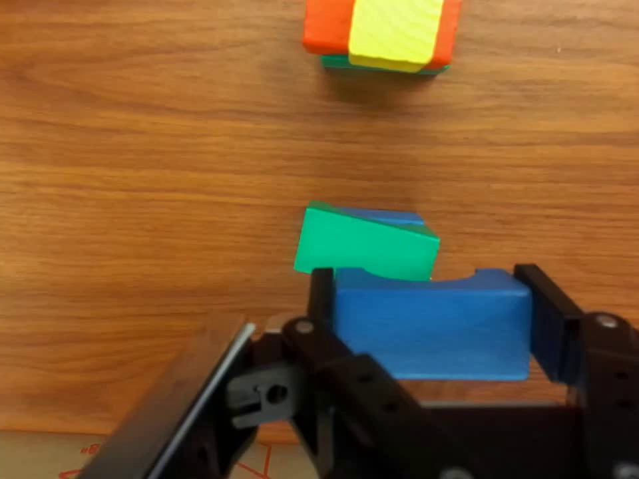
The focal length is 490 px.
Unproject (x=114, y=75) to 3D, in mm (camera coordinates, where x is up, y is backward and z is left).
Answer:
(85, -260, 106)

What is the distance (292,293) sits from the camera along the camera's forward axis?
0.919ft

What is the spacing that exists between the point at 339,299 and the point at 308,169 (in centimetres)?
13.2

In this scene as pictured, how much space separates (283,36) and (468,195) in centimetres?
12.7

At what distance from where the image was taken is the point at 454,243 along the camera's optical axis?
0.27 meters

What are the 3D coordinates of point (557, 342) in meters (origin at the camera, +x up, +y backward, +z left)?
(-0.028, -0.130, -0.065)

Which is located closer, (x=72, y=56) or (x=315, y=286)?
(x=315, y=286)

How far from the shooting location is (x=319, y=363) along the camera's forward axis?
4.03 inches

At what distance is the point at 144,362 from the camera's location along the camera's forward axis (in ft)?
0.98

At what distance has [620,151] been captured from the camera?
0.25 metres

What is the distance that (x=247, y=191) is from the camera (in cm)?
26.8

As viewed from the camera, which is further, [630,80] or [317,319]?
[630,80]

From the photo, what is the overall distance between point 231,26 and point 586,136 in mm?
190

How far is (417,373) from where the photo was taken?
14.4 centimetres

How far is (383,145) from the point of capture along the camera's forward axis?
0.26 meters

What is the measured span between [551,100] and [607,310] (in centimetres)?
12.2

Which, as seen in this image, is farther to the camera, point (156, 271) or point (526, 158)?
point (156, 271)

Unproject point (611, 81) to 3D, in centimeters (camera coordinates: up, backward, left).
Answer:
(8.0, -24.0, -14.8)

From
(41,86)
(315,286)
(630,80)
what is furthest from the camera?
(41,86)

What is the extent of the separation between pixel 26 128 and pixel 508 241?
0.875 ft

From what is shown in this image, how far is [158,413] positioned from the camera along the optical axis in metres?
0.09

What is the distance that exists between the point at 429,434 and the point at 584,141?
225 millimetres

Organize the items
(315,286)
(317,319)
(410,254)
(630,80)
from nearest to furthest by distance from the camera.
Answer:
(317,319)
(315,286)
(410,254)
(630,80)
